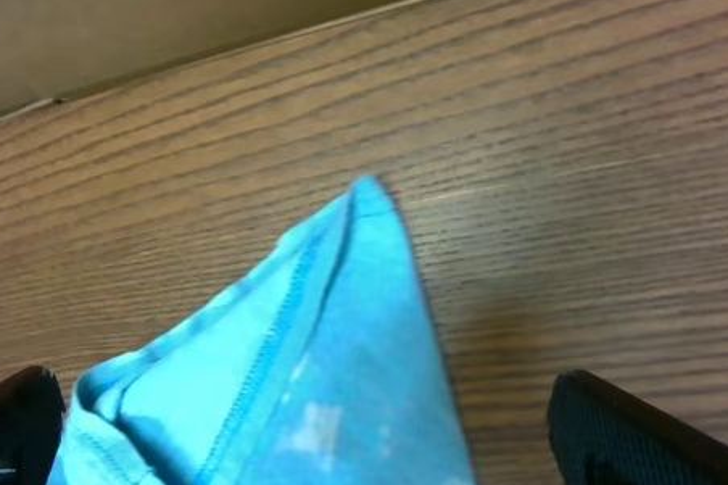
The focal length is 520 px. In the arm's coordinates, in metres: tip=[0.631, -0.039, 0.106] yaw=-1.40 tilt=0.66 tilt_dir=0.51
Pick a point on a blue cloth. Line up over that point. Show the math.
Blue cloth: at (282, 400)
Going straight down, the gripper lands at: (377, 349)
Error right in the picture ≈ -0.038 m
Error up in the picture ≈ -0.021 m
Picture right, in the arm's axes = (cos(yaw), sin(yaw)) = (cos(-1.40), sin(-1.40)) = (0.170, -0.985)
Picture up, in the arm's axes = (-sin(yaw), cos(yaw)) = (0.985, 0.170)
Move = error right × picture right + error up × picture up = -0.038 × (0.170, -0.985) + (-0.021) × (0.985, 0.170) = (-0.027, 0.034) m
Target = tip + move = (0.631, -0.039) + (-0.027, 0.034) = (0.604, -0.005) m
Length of the move = √((-0.027)² + 0.034²) = 0.043 m
Lined up before the move (within 0.02 m)? 0.043 ≥ 0.02, so no
